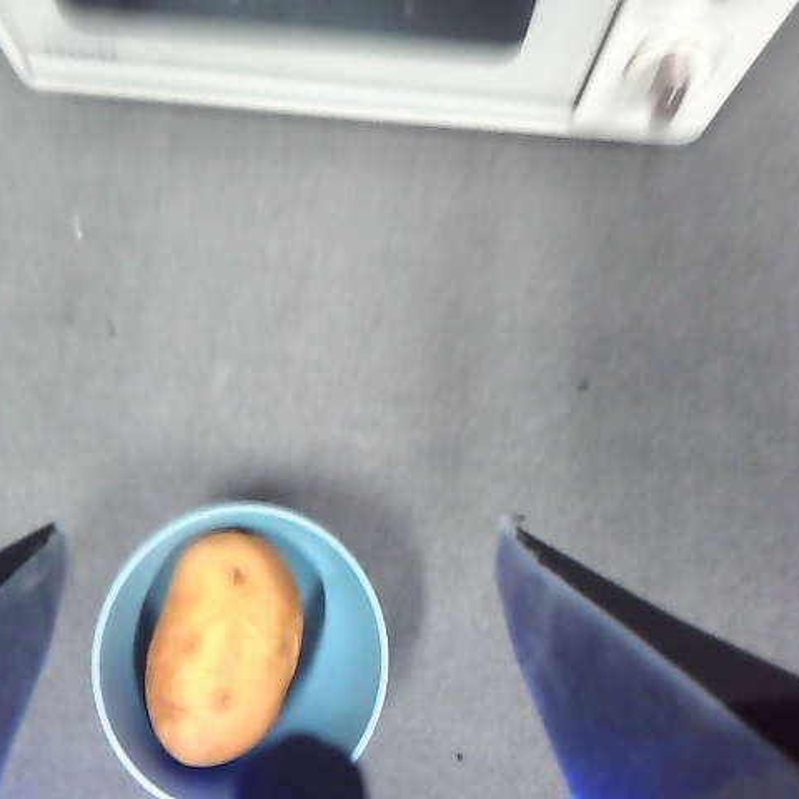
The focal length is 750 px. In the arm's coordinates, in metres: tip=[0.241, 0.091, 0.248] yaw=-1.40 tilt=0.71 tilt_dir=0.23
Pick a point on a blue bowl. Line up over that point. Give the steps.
Blue bowl: pixel (350, 665)
Spot straight below the gripper: (312, 615)
Error right in the picture ~ 0.016 m
Error up in the picture ~ -0.021 m
Picture right, in the arm's axes = (cos(yaw), sin(yaw)) = (cos(-1.40), sin(-1.40)) = (0.170, -0.985)
Picture up, in the arm's axes = (-sin(yaw), cos(yaw)) = (0.985, 0.170)
Move = error right * picture right + error up * picture up = 0.016 * (0.170, -0.985) + (-0.021) * (0.985, 0.170) = (-0.018, -0.019) m
Goal = tip + move = (0.241, 0.091) + (-0.018, -0.019) = (0.223, 0.072) m
Length of the move = sqrt((-0.018)**2 + (-0.019)**2) = 0.026 m
Lined up already (within 0.02 m)? 0.026 >= 0.02, so no
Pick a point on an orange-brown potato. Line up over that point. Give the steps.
Orange-brown potato: pixel (227, 645)
Spot straight below the gripper: (312, 615)
Error right in the picture ~ -0.033 m
Error up in the picture ~ -0.014 m
Picture right, in the arm's axes = (cos(yaw), sin(yaw)) = (cos(-1.40), sin(-1.40)) = (0.170, -0.985)
Picture up, in the arm's axes = (-sin(yaw), cos(yaw)) = (0.985, 0.170)
Move = error right * picture right + error up * picture up = -0.033 * (0.170, -0.985) + (-0.014) * (0.985, 0.170) = (-0.019, 0.030) m
Goal = tip + move = (0.241, 0.091) + (-0.019, 0.030) = (0.222, 0.121) m
Length of the move = sqrt((-0.019)**2 + 0.030**2) = 0.036 m
Lined up already (within 0.02 m)? 0.036 >= 0.02, so no
